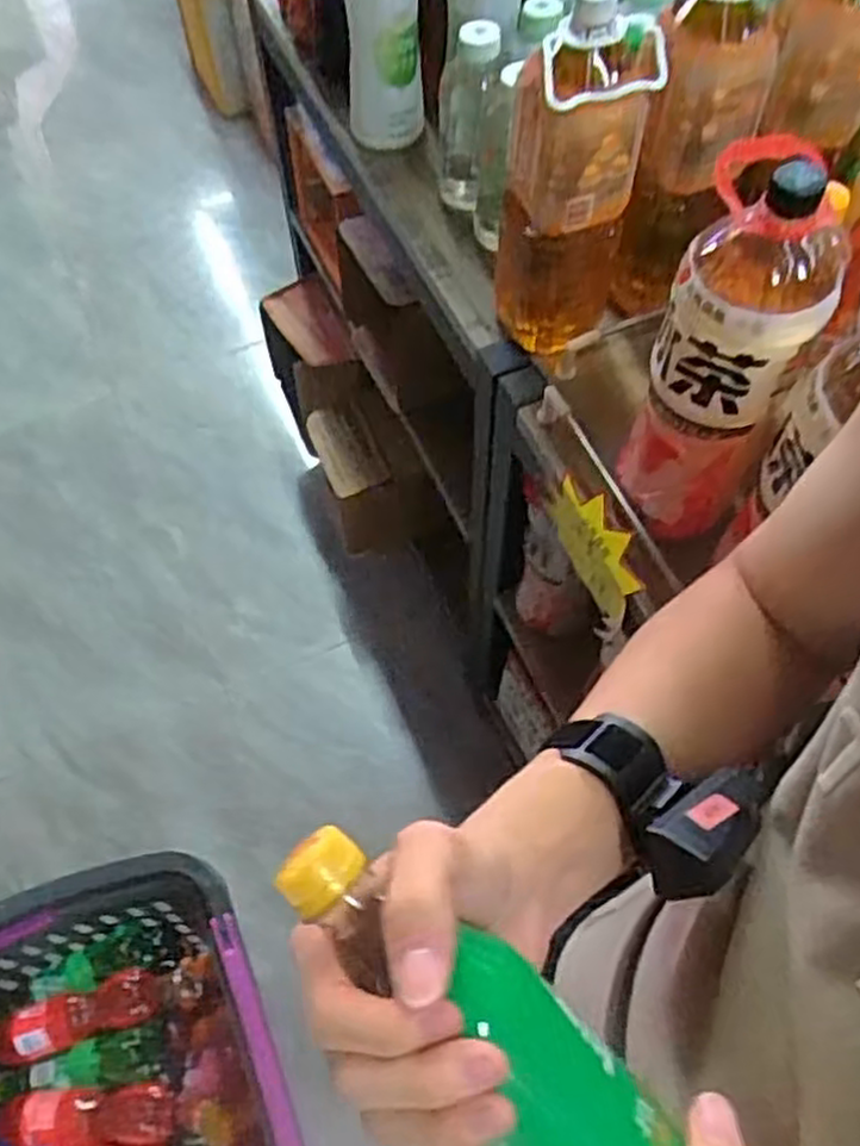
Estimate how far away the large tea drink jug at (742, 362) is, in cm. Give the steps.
Edges: (806, 141), (658, 537)
Actual size ≈ 31.5 cm
Size in the image = √((806 - 658)² + (537 - 141)²) = 423 px
Focal length ≈ 880 px
Distance from the camera = focal length · actual size / size in the image = 880 · 31.5 / 423 = 65.5 cm
